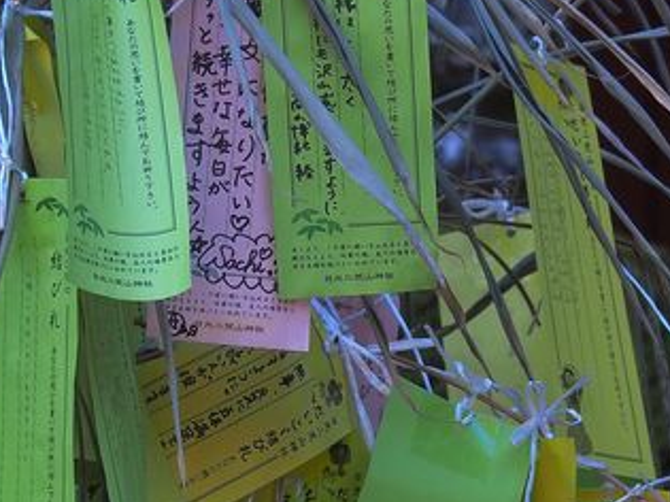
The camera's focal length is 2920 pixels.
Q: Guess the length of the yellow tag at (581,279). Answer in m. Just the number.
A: 0.177
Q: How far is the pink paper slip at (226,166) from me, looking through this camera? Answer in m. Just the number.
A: 1.141
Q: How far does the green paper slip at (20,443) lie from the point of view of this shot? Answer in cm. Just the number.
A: 109.4
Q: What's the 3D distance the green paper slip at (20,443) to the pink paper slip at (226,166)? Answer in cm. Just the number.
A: 13.9
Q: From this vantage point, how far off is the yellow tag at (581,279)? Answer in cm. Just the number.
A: 125.5
